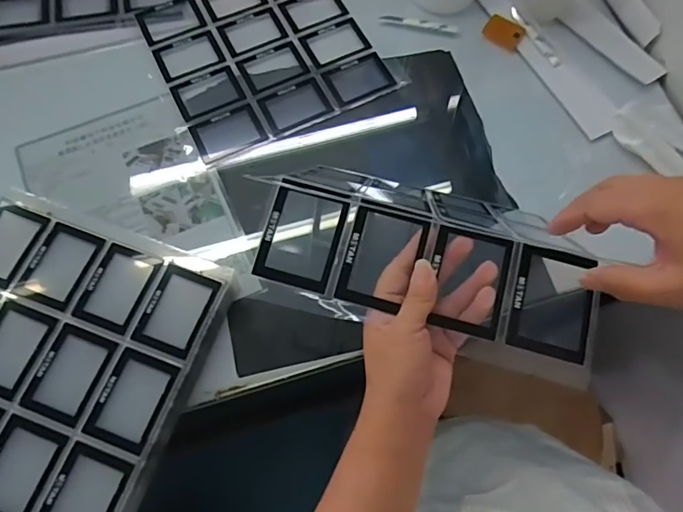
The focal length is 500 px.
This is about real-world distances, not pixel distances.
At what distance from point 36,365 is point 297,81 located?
1.472 ft

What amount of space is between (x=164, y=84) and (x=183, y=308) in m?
0.316

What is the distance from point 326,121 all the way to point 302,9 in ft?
0.625

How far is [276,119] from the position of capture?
0.638 meters

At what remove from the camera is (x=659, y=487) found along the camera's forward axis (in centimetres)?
90.9

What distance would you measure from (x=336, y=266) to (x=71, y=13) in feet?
1.885

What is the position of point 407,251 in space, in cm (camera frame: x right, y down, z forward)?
(5.4, -0.4, 41.2)

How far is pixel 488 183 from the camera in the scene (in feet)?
2.027

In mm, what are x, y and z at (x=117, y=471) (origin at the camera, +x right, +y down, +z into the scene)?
(-205, 197, 458)

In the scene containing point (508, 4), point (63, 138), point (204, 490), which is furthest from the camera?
point (204, 490)

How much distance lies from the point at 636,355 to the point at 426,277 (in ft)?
2.260

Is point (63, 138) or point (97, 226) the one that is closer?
point (97, 226)

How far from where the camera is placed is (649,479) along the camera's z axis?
938 millimetres

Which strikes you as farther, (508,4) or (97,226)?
(508,4)

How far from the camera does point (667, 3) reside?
0.644 meters

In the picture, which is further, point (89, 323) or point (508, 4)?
point (508, 4)

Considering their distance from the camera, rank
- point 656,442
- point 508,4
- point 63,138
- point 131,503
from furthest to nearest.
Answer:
1. point 656,442
2. point 508,4
3. point 63,138
4. point 131,503

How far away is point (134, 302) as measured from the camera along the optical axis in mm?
513

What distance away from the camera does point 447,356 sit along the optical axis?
0.402 m

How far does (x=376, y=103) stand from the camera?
0.651 m

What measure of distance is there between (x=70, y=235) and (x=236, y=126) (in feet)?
0.766

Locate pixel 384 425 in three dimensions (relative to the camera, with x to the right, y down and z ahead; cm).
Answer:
(2.9, 11.6, 34.3)

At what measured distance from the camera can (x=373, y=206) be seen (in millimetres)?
416
